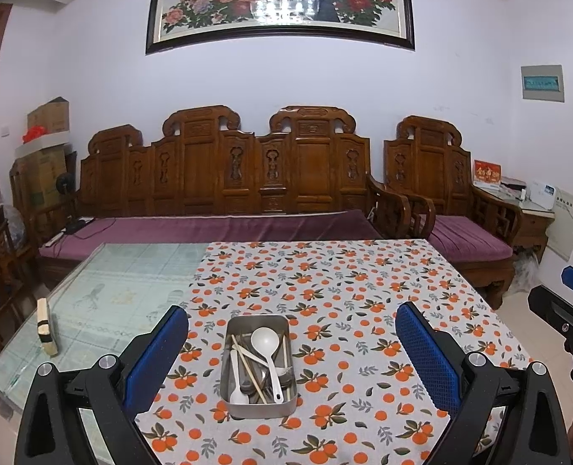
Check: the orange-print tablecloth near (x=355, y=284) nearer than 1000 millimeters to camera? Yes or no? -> yes
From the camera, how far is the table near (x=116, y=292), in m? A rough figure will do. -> 0.64 meters or so.
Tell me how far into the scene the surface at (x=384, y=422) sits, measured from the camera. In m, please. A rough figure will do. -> 0.32 meters or so.
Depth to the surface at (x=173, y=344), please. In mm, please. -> 94 millimeters from the camera.
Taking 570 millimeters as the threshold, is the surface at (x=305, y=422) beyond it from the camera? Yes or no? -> no
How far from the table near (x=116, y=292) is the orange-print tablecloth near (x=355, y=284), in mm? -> My estimate is 704 millimeters.
